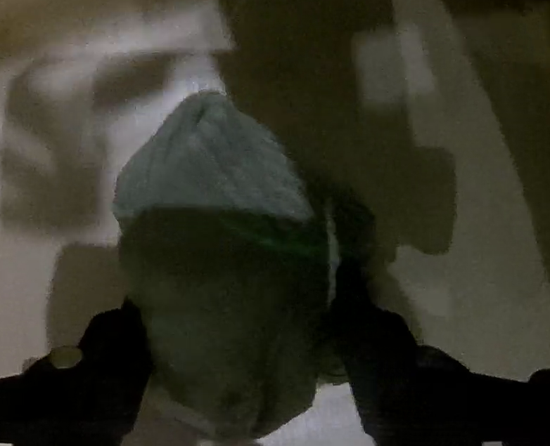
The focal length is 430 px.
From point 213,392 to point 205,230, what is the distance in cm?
3.9

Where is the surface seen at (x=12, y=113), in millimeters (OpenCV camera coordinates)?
(-89, -35, 124)

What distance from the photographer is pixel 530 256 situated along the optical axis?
0.498ft

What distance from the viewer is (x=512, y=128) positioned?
153 mm

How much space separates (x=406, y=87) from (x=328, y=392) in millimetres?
110

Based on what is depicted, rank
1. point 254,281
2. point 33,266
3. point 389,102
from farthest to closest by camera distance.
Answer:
point 389,102, point 33,266, point 254,281

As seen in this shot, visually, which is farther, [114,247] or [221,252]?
[114,247]

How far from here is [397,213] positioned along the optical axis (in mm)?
143

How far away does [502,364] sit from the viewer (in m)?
0.147

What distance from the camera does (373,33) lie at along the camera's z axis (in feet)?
0.478

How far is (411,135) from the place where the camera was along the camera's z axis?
0.478 ft

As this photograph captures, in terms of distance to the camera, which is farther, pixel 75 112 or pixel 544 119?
pixel 544 119

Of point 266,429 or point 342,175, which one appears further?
point 342,175

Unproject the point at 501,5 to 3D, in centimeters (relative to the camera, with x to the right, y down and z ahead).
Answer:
(10.3, -9.2, 15.5)

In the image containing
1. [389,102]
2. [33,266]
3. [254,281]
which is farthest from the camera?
[389,102]

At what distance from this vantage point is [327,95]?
14.2 cm

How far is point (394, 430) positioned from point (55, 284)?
107 millimetres

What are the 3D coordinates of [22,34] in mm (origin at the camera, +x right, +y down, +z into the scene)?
(-89, -64, 123)

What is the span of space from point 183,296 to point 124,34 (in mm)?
93

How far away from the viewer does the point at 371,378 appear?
0.081 metres

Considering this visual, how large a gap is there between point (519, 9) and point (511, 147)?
68mm

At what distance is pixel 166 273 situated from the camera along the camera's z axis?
0.099 meters

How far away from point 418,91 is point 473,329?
0.297 ft
